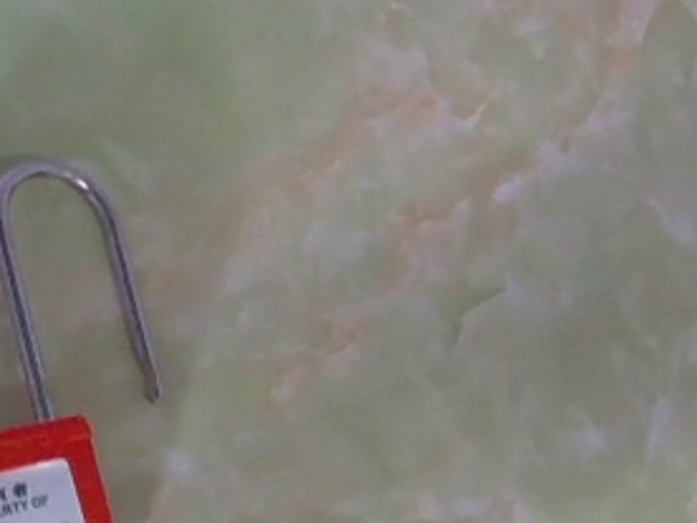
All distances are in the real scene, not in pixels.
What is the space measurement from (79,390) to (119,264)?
0.101 feet

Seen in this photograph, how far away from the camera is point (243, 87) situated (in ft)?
0.891

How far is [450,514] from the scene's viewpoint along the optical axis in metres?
0.263

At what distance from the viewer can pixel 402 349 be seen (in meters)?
0.271

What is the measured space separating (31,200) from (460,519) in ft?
0.431

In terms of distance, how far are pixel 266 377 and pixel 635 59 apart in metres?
0.186

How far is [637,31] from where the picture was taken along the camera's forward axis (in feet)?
1.162

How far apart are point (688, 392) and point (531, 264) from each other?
0.073 metres

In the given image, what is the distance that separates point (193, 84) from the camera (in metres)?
0.265

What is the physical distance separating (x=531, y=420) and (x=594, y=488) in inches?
1.19

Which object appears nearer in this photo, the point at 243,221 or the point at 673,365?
the point at 243,221

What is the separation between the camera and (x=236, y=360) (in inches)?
9.78

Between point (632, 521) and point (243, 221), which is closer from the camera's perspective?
point (243, 221)

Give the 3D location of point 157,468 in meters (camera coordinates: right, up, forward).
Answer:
(-0.043, -0.047, 0.232)

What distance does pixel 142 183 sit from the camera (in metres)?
0.251

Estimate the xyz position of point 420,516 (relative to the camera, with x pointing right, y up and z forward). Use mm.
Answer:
(19, -67, 258)

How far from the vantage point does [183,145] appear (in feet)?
0.849

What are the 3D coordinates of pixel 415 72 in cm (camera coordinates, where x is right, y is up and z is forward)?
(2.1, 5.5, 30.0)

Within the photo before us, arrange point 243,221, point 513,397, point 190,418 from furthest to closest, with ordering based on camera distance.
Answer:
point 513,397, point 243,221, point 190,418

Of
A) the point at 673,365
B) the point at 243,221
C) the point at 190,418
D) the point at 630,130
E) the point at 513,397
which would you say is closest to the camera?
the point at 190,418

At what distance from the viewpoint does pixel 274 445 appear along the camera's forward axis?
246 mm

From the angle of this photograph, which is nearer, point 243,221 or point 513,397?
point 243,221

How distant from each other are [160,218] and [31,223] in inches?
1.14
